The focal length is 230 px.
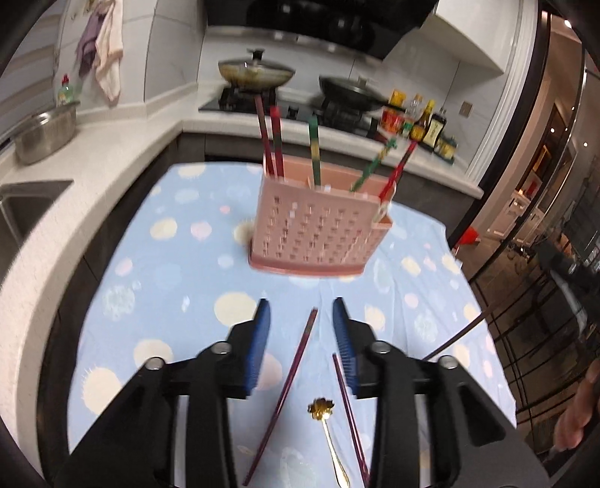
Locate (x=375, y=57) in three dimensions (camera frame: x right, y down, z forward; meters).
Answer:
(0.382, -0.944, 0.840)

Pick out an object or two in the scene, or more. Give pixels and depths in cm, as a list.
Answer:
- maroon chopstick (289, 383): 22.0 cm
- gold flower-ended spoon (330, 436): 18.2 cm

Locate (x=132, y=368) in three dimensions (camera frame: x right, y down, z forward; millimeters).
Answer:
(-185, 137, 175)

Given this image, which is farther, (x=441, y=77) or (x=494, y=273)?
(x=494, y=273)

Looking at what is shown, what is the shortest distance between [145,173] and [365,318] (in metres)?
0.522

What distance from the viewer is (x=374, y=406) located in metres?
0.215

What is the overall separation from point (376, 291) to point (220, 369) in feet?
1.044

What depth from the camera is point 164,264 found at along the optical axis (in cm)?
28.2

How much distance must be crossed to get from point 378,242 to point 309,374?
203 mm

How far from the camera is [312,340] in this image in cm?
26.6

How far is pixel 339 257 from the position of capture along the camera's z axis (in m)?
0.326

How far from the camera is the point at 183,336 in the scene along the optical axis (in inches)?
8.86

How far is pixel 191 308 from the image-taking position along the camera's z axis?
0.829 ft

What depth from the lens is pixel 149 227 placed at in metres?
0.316

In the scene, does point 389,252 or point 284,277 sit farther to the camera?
point 389,252

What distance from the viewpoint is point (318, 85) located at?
3.339ft

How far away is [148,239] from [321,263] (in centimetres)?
26.7
